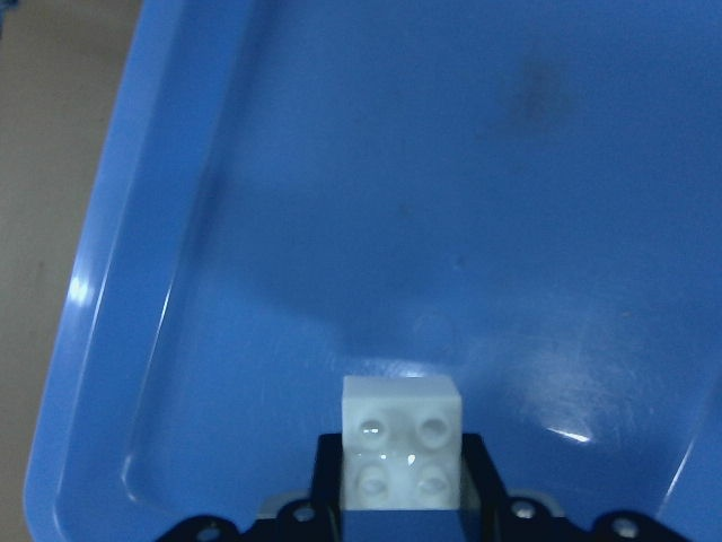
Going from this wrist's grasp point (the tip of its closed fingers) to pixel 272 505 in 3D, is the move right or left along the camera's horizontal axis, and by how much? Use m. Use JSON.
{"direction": "left", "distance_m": 0.033}

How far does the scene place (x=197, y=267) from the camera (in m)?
0.20

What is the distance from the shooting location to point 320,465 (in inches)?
5.37

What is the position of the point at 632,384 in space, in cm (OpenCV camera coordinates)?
(10.0, 4.3, 19.6)

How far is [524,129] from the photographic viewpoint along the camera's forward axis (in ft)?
0.61

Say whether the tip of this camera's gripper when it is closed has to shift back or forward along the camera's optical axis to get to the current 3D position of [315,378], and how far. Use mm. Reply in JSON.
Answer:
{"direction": "forward", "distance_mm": 45}

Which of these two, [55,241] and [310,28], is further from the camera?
[55,241]

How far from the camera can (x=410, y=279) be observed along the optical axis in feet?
0.64

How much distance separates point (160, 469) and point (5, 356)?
0.08 meters

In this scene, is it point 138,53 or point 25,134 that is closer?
point 138,53

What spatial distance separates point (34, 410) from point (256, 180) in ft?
0.46

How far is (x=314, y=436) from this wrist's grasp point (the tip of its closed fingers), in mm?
59

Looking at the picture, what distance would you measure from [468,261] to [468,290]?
0.01 metres

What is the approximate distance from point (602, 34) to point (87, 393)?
0.716 ft

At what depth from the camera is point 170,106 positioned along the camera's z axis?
0.610 ft

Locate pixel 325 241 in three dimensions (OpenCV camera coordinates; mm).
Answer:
(-15, -11, 197)

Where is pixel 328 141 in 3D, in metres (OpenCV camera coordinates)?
(-0.014, -0.047, 0.191)

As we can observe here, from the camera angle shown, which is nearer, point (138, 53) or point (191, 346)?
point (138, 53)

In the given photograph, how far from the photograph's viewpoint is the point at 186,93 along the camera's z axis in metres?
0.19

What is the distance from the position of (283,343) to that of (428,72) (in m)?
0.11

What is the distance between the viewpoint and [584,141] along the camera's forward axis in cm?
18.4

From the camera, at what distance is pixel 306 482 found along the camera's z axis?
0.698ft

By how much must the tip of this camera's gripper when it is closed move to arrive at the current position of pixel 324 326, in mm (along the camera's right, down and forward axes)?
(-28, -36, 42)

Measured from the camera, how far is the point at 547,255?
19.1 cm

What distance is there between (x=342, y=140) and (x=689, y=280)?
0.14m
